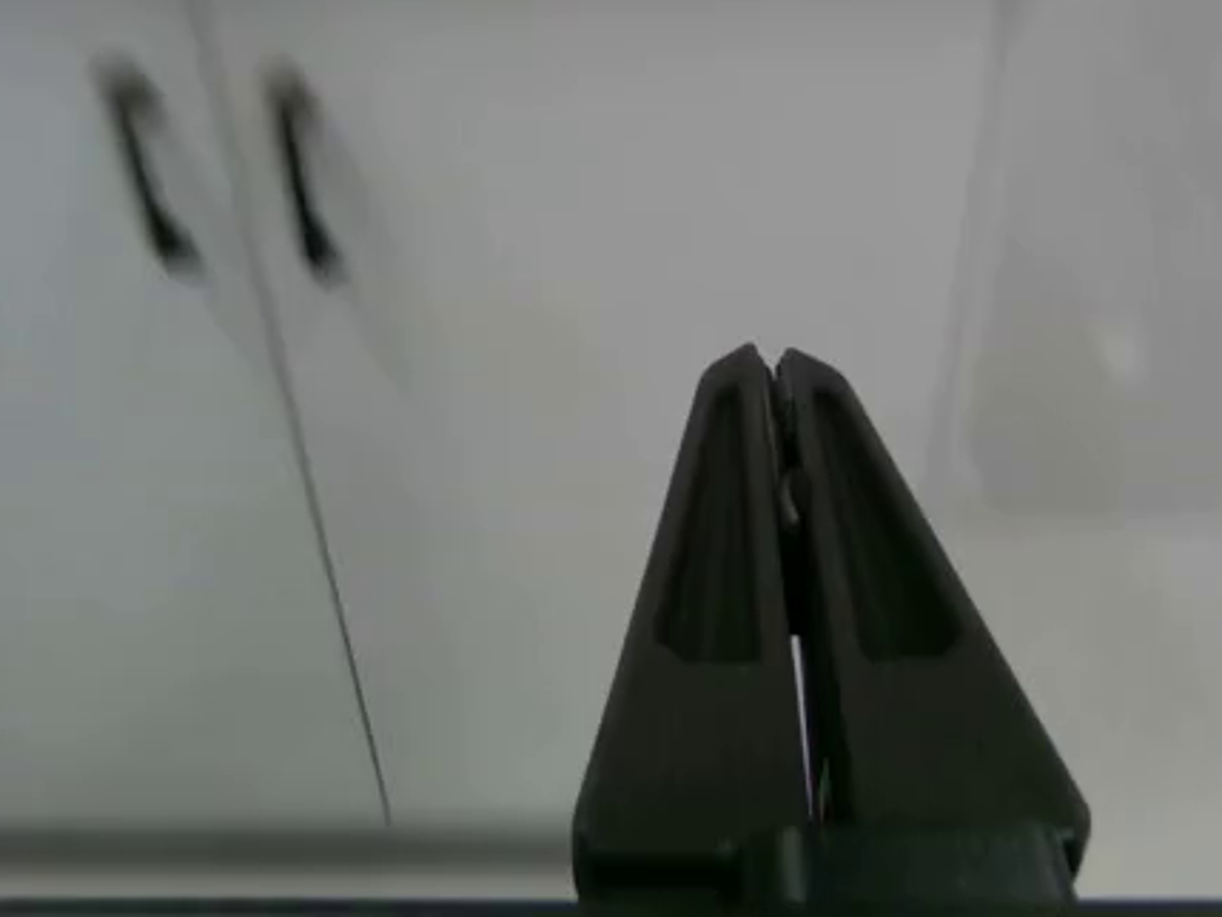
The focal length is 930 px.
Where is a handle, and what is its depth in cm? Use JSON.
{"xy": [294, 103], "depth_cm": 45.9}
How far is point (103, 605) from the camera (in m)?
0.603
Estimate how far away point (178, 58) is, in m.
0.448
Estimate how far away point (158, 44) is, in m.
0.446
